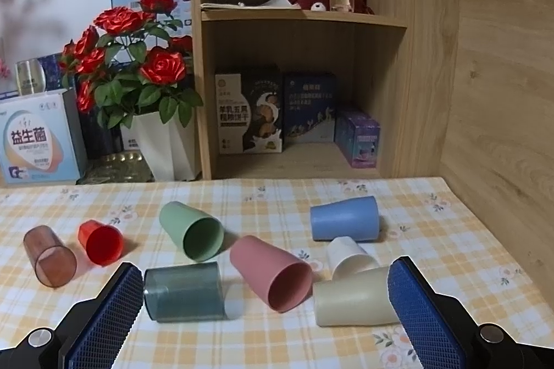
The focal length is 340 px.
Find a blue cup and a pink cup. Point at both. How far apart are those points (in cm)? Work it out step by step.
Blue cup: at (355, 218), depth ≈ 50.8 cm
Pink cup: at (260, 263), depth ≈ 40.4 cm
Offset in the image plane ≈ 15.1 cm
Depth offset = 50.8 - 40.4 = 10.4 cm
Straight-line distance = sqrt(offset in the image plane^2 + depth offset^2) = sqrt(15.1^2 + 10.4^2) = 18.3 cm
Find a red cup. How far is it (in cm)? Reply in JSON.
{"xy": [101, 240], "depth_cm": 47.9}
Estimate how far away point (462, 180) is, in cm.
64.2
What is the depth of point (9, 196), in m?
0.670
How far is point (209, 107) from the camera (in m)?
0.712
